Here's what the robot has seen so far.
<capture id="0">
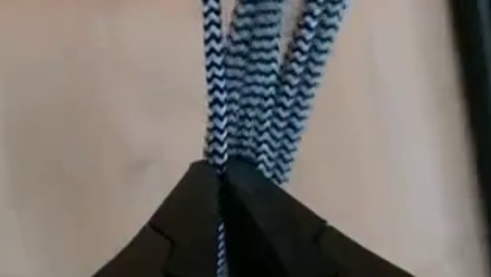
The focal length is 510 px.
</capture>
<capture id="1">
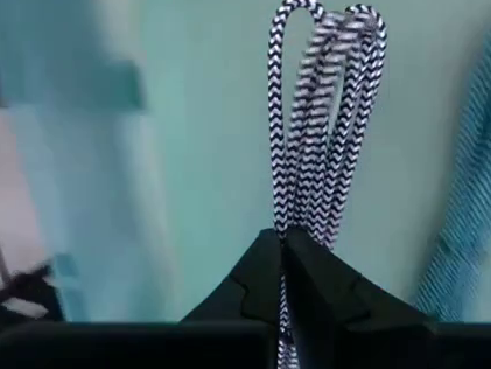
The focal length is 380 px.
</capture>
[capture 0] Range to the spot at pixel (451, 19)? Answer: Approximately 0.305 m.
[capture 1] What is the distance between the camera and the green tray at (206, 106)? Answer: Approximately 0.175 m.
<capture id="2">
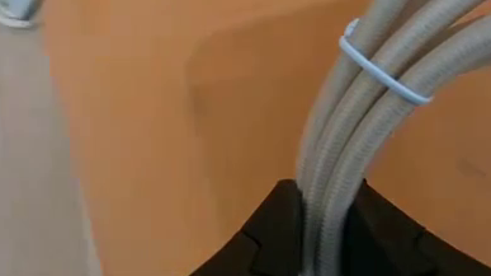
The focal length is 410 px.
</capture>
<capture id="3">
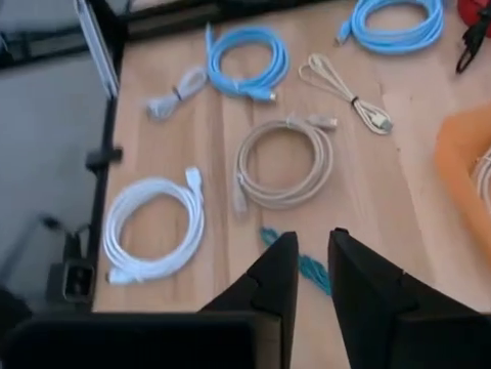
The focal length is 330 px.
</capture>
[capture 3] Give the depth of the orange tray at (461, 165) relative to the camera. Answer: Approximately 0.357 m.
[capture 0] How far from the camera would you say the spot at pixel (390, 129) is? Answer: Approximately 0.289 m.
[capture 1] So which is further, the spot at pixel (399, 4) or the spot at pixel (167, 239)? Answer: The spot at pixel (167, 239).
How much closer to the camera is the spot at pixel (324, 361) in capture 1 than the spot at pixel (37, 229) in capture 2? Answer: 0.088 m.
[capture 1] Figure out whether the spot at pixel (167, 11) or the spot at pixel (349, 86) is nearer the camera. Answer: The spot at pixel (349, 86).
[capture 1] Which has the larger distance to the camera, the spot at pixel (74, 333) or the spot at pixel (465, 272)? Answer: The spot at pixel (465, 272).
